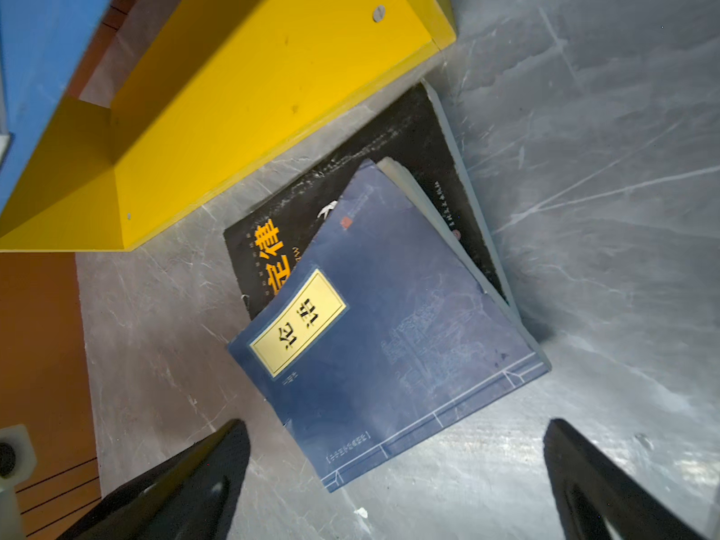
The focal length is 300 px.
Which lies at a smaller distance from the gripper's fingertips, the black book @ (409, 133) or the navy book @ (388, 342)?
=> navy book
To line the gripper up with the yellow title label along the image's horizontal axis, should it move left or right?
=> left
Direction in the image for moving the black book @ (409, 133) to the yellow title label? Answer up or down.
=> down
